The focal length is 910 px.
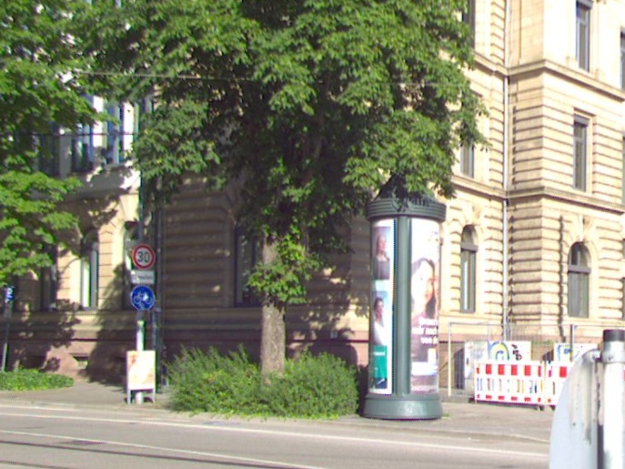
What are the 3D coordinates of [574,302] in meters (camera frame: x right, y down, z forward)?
(10.00, 2.47, 33.56)

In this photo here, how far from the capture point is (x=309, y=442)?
48.5 ft

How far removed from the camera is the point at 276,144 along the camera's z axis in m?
19.6

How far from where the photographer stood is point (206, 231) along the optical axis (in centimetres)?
2938

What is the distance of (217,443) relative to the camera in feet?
46.9

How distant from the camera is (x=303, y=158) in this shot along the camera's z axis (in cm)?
1894

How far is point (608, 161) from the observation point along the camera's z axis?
115 feet

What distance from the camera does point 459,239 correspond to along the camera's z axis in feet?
101

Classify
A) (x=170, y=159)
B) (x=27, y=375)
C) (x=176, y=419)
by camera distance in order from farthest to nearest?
(x=27, y=375)
(x=176, y=419)
(x=170, y=159)

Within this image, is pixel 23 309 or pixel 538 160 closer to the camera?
pixel 538 160

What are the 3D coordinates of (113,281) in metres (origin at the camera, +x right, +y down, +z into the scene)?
(-6.72, 1.63, 32.64)

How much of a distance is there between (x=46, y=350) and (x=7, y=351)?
2.24m

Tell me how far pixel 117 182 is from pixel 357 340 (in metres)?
11.6

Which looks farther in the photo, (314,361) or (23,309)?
(23,309)

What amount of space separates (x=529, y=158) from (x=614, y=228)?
537 centimetres

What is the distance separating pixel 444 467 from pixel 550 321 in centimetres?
2190

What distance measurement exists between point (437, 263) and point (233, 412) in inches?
210

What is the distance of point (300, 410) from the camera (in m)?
18.9

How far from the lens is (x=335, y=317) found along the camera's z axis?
25924mm

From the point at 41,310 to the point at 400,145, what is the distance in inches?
850

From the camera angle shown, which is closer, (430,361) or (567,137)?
(430,361)

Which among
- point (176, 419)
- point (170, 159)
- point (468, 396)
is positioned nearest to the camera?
point (170, 159)

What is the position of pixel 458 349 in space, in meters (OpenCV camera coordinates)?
(4.42, 3.34, 26.92)
